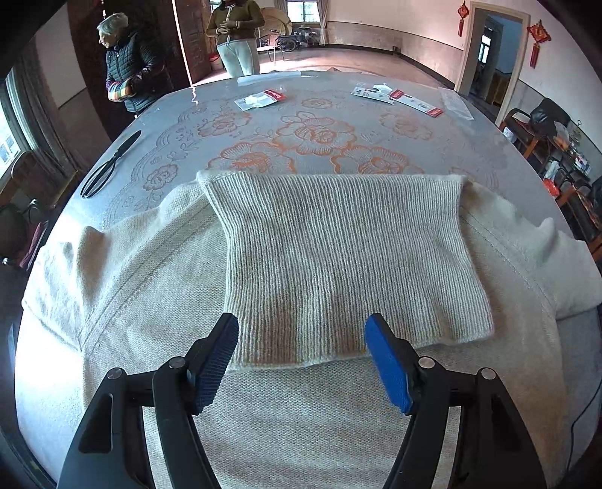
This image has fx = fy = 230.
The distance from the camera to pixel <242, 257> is 17.1 cm.
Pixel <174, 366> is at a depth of 6.9 cm.
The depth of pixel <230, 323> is 10.6 cm.
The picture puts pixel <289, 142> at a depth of 27.6 cm.
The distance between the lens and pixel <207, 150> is 28.2 cm.
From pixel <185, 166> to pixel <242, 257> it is 18.8 cm.
